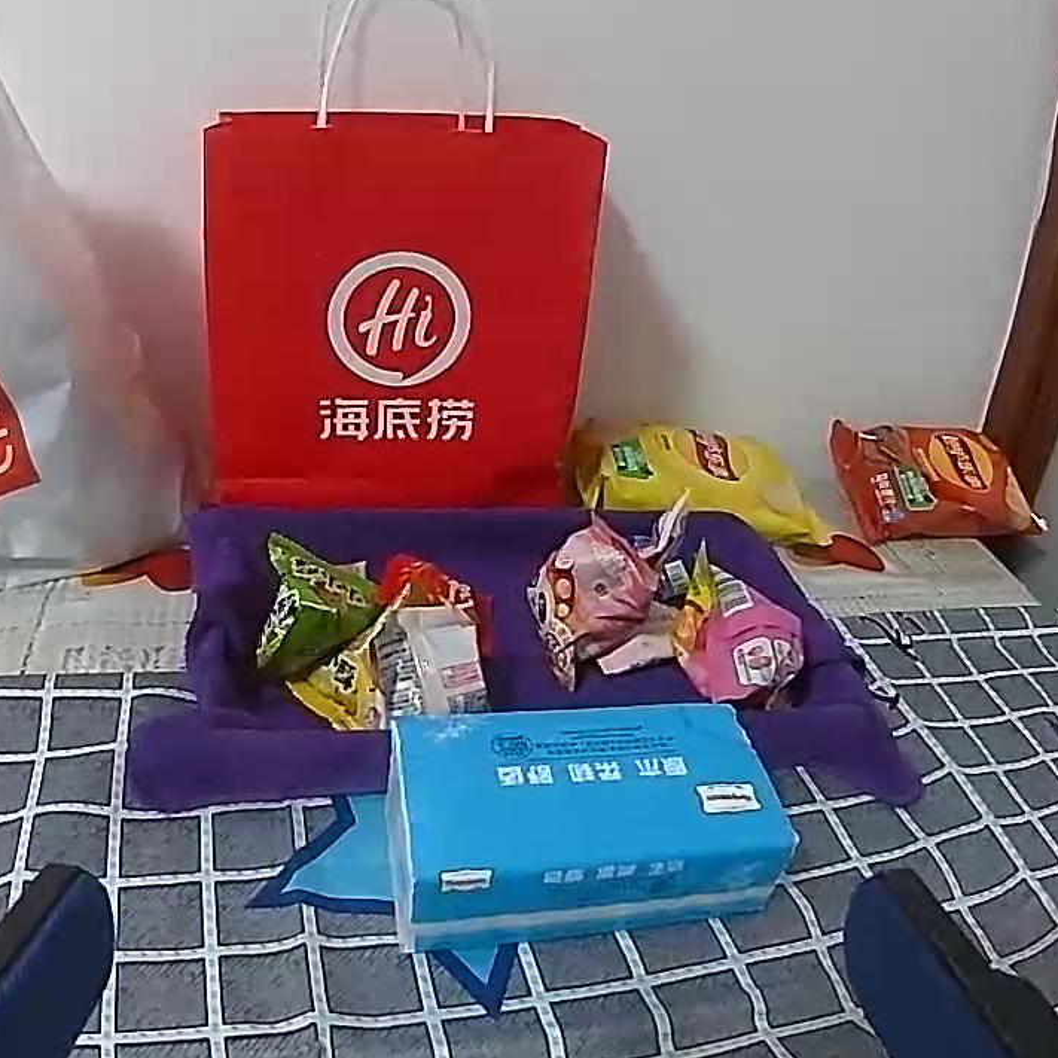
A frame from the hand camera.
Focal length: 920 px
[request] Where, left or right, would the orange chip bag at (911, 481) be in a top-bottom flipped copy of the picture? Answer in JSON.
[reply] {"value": "right"}
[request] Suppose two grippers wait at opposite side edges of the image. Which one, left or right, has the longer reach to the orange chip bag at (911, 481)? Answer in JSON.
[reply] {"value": "left"}
